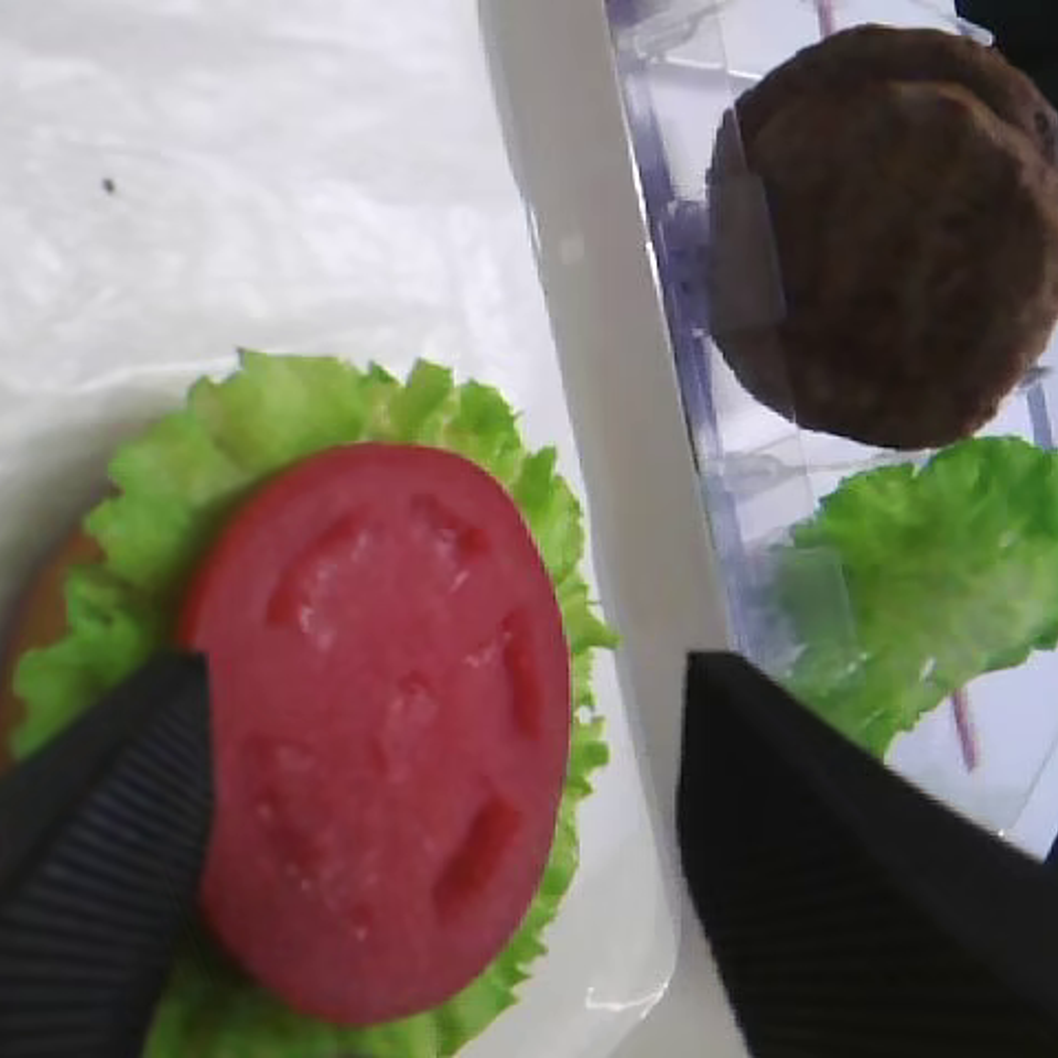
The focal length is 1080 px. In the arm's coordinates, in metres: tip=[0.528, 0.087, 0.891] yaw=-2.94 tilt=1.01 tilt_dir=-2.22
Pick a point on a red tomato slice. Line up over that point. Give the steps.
Red tomato slice: at (389, 728)
Spot straight below the gripper: (256, 728)
Error right in the picture ≈ 0.024 m
Error up in the picture ≈ -0.001 m
Picture right, in the arm's axes = (cos(yaw), sin(yaw)) = (cos(-2.94), sin(-2.94)) = (-0.980, -0.200)
Picture up, in the arm's axes = (-sin(yaw), cos(yaw)) = (0.200, -0.980)
Move = error right × picture right + error up × picture up = 0.024 × (-0.980, -0.200) + (-0.001) × (0.200, -0.980) = (-0.024, -0.004) m
New position = tip + move = (0.528, 0.087) + (-0.024, -0.004) = (0.504, 0.083) m
Length of the move = √((-0.024)² + (-0.004)²) = 0.024 m
Lined up before the move (within 0.02 m)? 0.024 ≥ 0.02, so no
